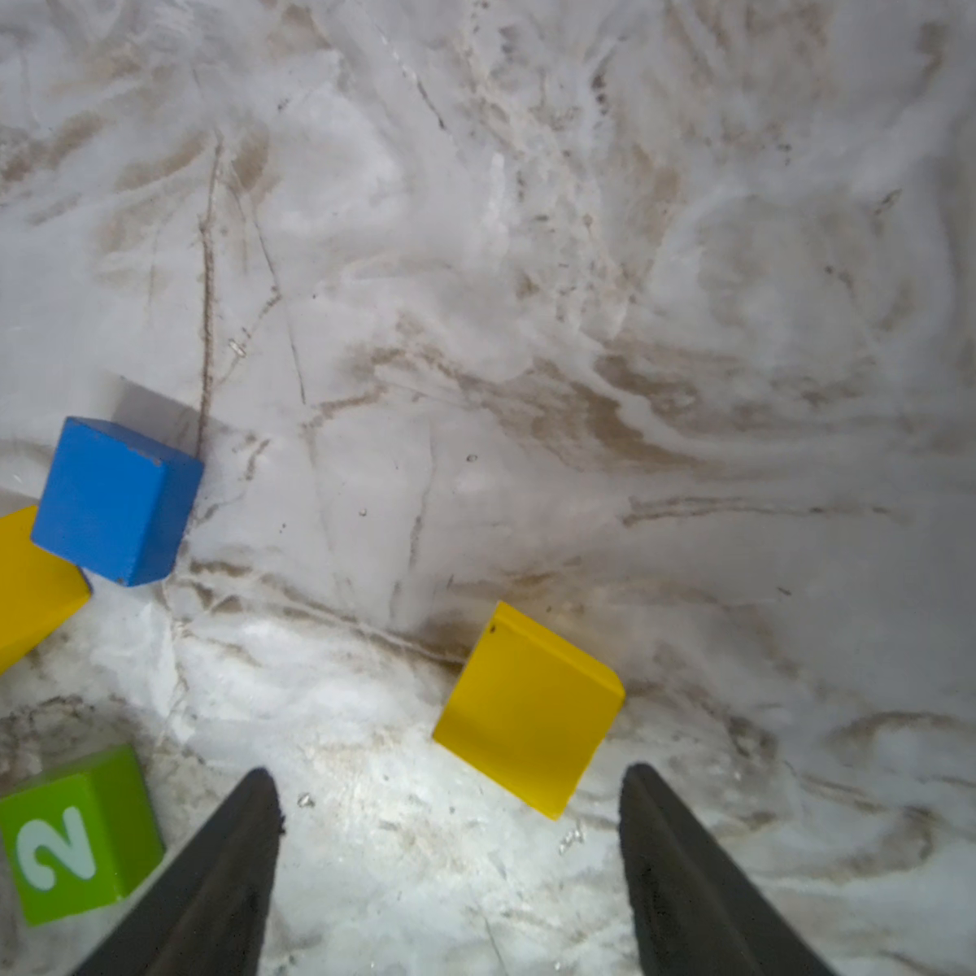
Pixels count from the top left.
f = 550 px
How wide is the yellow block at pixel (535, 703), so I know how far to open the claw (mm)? 30 mm.
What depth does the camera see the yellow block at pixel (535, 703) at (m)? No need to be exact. 0.11 m.
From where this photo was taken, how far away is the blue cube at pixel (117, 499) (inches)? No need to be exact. 5 in.
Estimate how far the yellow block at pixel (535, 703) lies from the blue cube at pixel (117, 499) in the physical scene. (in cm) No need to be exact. 10 cm.
